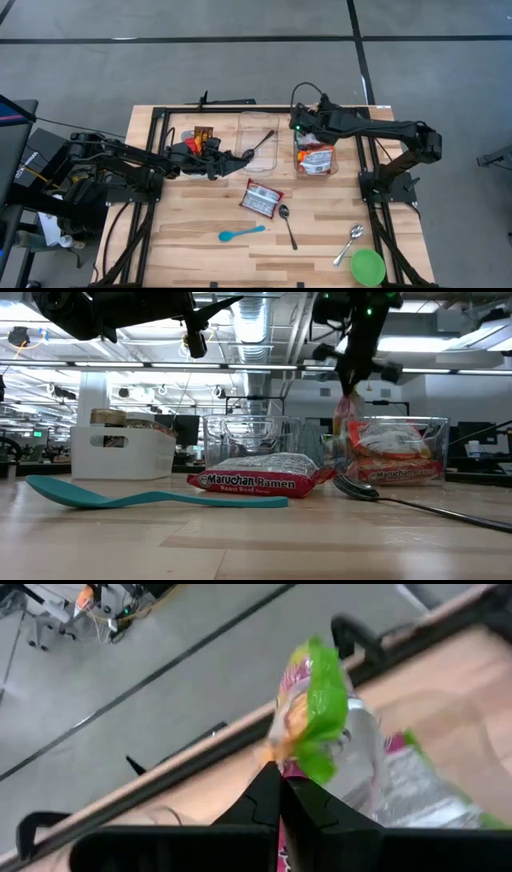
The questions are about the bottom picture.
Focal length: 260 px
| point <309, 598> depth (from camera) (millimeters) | 1668 |
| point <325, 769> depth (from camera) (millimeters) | 110 |
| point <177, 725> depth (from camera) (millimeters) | 1690 |
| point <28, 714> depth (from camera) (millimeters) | 2643 |
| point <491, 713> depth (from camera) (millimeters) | 253 |
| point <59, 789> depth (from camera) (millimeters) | 1946 |
